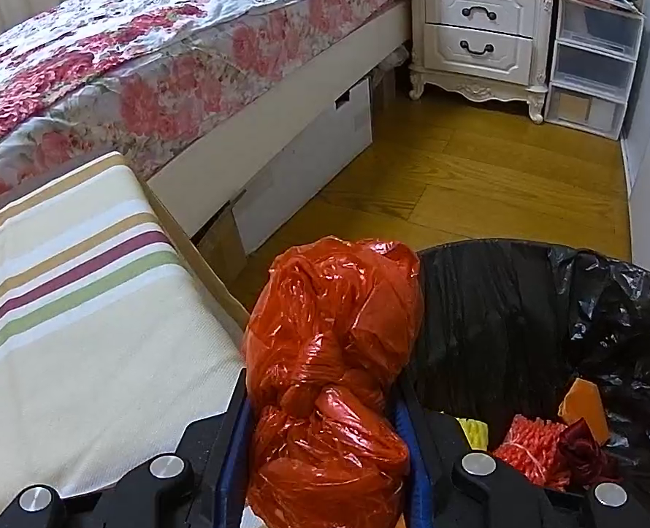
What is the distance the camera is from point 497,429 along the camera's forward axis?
0.28m

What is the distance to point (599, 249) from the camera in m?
1.04

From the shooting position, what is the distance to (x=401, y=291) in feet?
0.33

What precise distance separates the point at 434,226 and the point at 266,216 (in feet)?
1.43

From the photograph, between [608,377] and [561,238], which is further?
[561,238]

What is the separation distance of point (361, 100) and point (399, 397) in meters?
1.36

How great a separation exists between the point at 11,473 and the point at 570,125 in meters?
1.84

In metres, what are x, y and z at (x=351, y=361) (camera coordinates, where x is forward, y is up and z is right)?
(0.093, -0.020, 0.006)

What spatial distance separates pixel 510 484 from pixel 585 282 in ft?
0.85

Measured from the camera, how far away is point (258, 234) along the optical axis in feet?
3.73

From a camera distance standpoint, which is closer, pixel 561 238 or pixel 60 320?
pixel 60 320

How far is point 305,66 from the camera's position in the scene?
101.3 cm

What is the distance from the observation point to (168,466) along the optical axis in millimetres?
71

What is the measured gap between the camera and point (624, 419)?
0.855 ft

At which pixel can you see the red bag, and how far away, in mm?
(334, 364), 91 mm

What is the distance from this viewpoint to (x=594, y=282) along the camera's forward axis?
0.893 feet

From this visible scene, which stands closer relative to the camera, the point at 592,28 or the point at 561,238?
the point at 561,238

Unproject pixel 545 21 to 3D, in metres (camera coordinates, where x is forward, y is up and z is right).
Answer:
(1.250, 0.840, 0.762)
